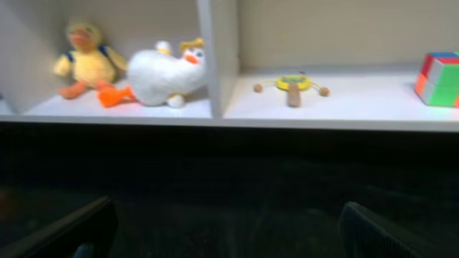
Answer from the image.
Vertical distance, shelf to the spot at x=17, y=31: 0.107 metres
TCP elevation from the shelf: 0.064 metres
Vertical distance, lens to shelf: 0.144 metres
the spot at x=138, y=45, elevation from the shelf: 0.054 metres
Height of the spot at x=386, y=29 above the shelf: 0.057 metres
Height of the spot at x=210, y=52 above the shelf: 0.079 metres
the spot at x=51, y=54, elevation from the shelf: 0.064 metres
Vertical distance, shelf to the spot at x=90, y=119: 0.000 metres
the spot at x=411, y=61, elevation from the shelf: 0.000 metres
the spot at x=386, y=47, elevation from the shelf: 0.028 metres
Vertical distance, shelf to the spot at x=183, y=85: 0.031 metres
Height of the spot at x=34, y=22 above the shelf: 0.114 metres
